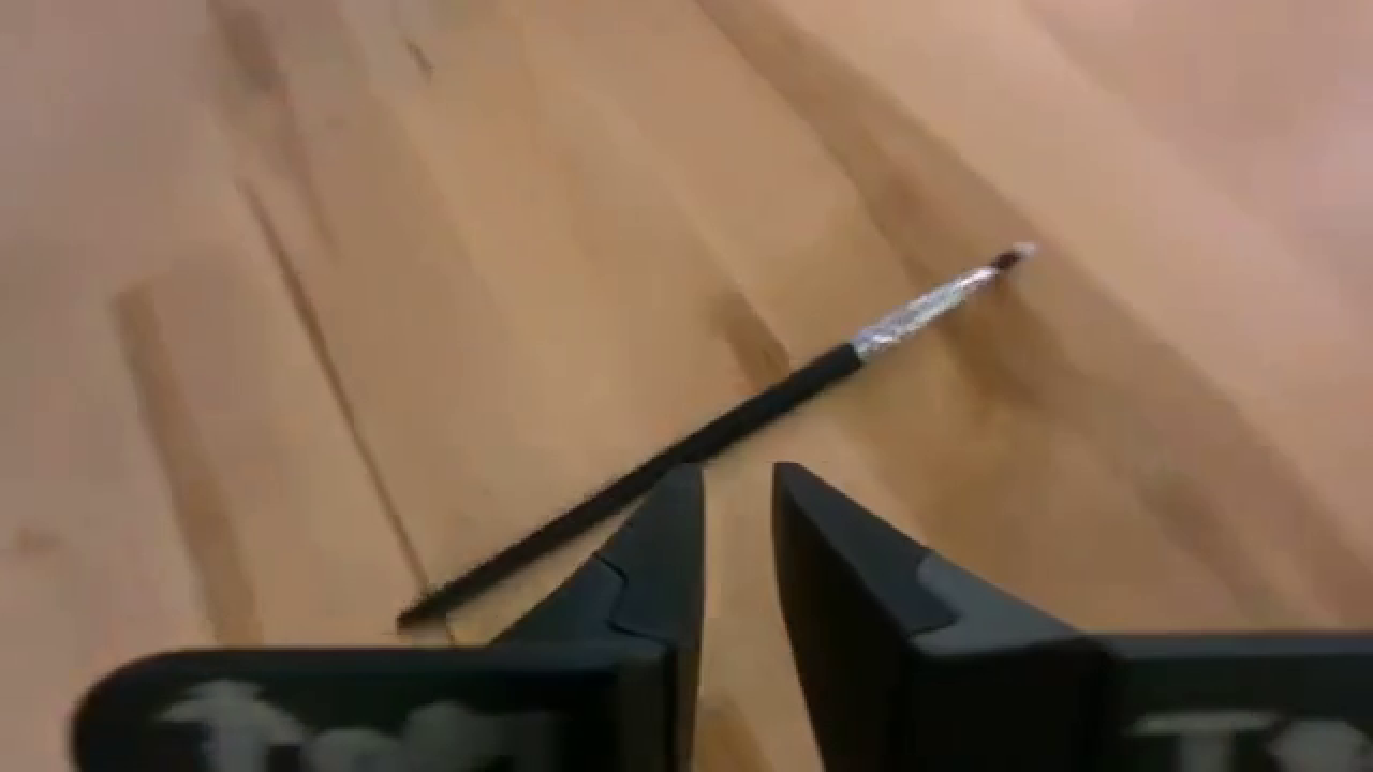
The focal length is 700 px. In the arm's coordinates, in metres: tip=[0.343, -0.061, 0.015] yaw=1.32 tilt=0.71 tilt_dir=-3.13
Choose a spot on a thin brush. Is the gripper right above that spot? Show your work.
Thin brush: pixel (706, 440)
Spot straight below the gripper: (767, 518)
Error right in the image ≈ -0.011 m
Error up in the image ≈ 0.016 m
Image right, in the arm's axes = (cos(yaw), sin(yaw)) = (cos(1.32), sin(1.32)) = (0.248, 0.969)
Image up, in the arm's axes = (-sin(yaw), cos(yaw)) = (-0.969, 0.248)
Move = error right * image right + error up * image up = -0.011 * (0.248, 0.969) + 0.016 * (-0.969, 0.248) = (-0.018, -0.007) m
New position = tip + move = (0.343, -0.061) + (-0.018, -0.007) = (0.325, -0.068) m
Length of the move = sqrt((-0.018)^2 + (-0.007)^2) = 0.019 m
Lined up (within 0.02 m)? 0.019 < 0.02, so yes
